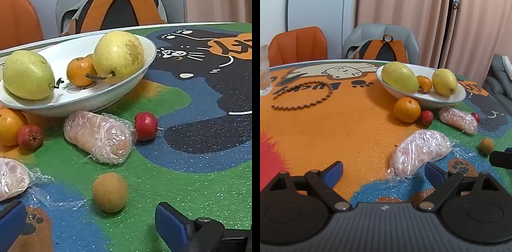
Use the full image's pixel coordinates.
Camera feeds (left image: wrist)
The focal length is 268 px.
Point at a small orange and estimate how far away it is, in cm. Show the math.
Pixel: (80, 71)
Endpoints: (76, 58), (86, 87)
Apparent span = √((86 − 76)² + (87 − 58)²) = 31 px
Real span ≈ 3.9 cm
Distance from the camera = focal length × real span ÷ apparent span = 268 × 3.9 ÷ 31 = 33.7 cm
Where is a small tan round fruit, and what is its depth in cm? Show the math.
Pixel: (110, 192)
Endpoints: (109, 172), (109, 213)
Apparent span = 213 − 172 = 41 px
Real span ≈ 2.9 cm
Distance from the camera = focal length × real span ÷ apparent span = 268 × 2.9 ÷ 41 = 19.0 cm
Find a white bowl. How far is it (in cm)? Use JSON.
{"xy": [132, 83], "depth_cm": 26.9}
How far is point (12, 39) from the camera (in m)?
1.128
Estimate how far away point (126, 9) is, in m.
0.740
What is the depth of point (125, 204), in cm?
19.2
